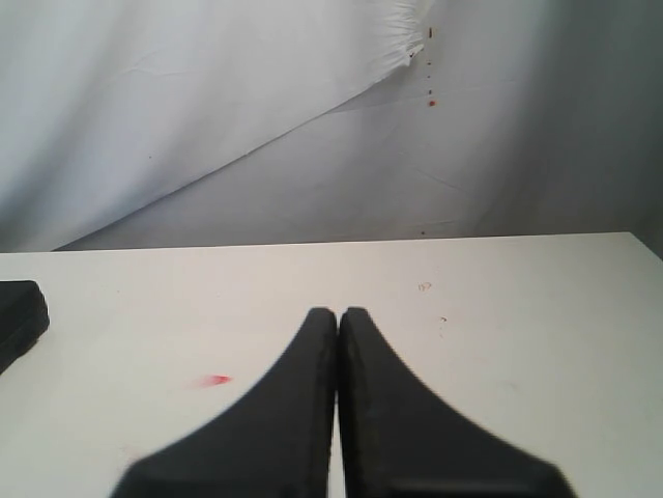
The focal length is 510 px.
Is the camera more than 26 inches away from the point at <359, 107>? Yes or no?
Yes
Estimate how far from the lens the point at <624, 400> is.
I'd estimate 41.0 centimeters.
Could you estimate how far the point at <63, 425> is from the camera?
Approximately 42.2 centimeters.
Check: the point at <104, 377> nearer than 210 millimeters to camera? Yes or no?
No
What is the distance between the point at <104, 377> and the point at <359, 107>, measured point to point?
That's roughly 58.4 centimeters.
